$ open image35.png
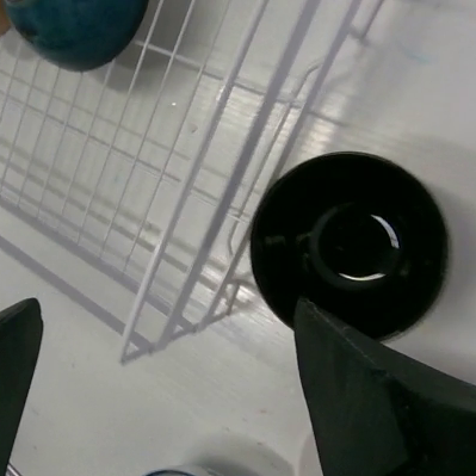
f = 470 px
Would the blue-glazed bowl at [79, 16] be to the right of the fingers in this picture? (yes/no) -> no
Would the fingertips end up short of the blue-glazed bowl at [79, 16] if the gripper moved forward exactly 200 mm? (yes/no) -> yes
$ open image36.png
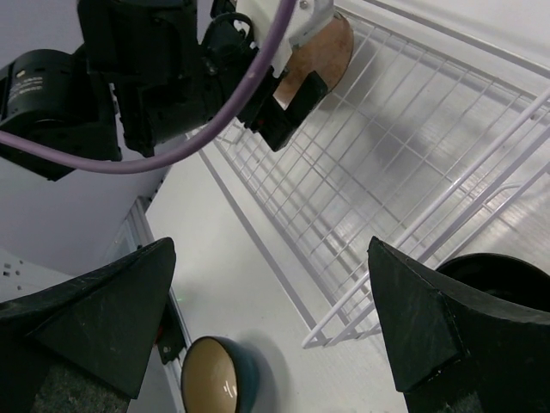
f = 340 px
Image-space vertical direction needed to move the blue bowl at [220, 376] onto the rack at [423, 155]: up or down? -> up
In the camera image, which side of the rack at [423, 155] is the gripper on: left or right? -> left
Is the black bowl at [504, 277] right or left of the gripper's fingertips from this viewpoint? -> right
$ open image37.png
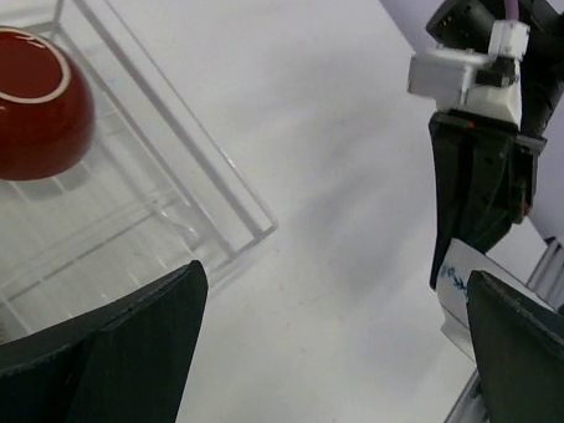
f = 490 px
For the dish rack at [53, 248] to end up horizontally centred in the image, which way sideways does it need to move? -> right
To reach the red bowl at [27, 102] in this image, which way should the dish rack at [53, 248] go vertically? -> up
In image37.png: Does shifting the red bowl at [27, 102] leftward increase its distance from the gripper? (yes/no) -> yes
